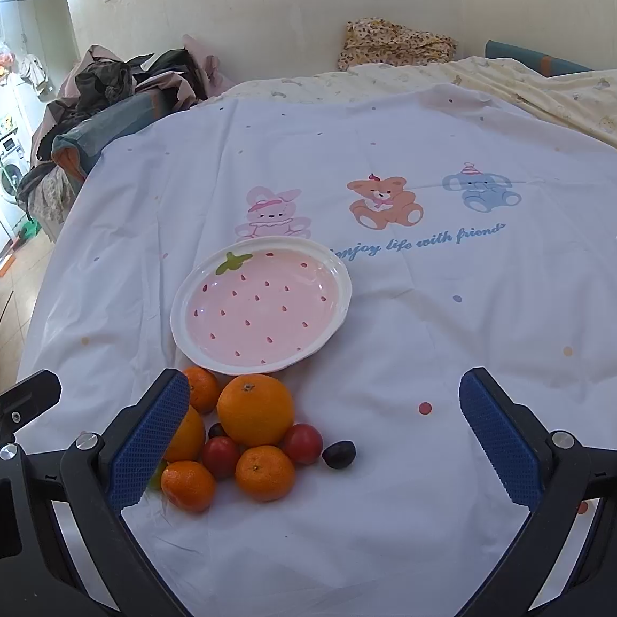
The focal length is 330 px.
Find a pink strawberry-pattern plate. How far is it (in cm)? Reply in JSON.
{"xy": [337, 275], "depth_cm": 35.7}
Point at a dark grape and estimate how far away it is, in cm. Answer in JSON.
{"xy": [339, 454], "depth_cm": 21.4}
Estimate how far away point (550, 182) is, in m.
0.451
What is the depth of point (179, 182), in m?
0.561
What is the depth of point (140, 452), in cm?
7.1
